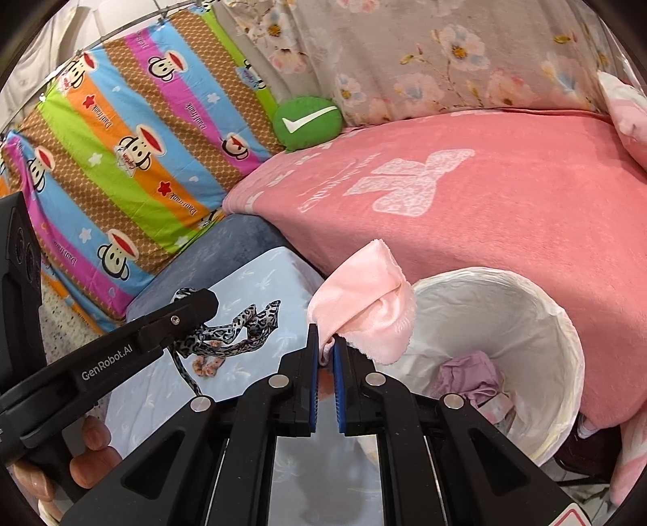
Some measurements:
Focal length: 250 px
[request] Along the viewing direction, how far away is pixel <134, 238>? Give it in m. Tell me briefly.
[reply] Maybe 0.838 m.
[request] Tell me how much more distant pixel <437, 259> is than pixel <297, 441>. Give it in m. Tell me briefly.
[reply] by 0.090 m
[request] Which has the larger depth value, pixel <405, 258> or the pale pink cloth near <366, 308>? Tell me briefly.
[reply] My answer is pixel <405, 258>.
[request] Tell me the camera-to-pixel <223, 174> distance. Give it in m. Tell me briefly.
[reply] About 1.043 m.
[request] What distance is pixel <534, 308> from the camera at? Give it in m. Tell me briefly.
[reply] Approximately 0.205 m.
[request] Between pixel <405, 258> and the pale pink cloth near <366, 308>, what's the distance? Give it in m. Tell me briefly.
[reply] Straight line: 0.277 m.
